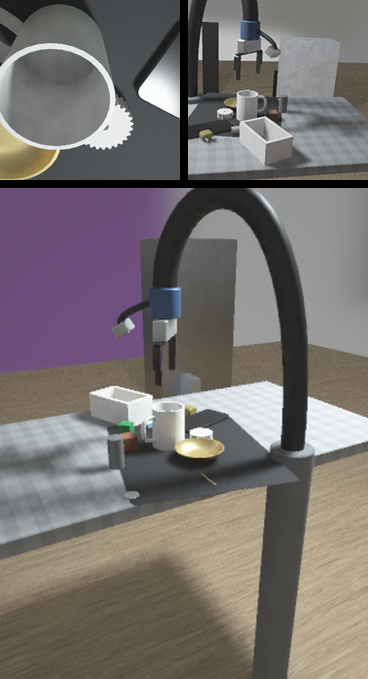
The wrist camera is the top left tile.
The surface at x=145, y=38 is how far from the camera? No need to be exact.
0.25 m
I'm wondering how far the surface at x=73, y=71 is from the surface at x=28, y=57. No need to be exact.
0.04 m
The mug at pixel x=46, y=79 is less than 0.3 m from camera, true? Answer yes or no.
yes
Check whether the distance from the camera to the surface at x=152, y=66 exceeds 0.35 m. Answer yes or no.
no
Between the surface at x=15, y=20 and the surface at x=28, y=57, which is further from where the shot was taken?
the surface at x=28, y=57
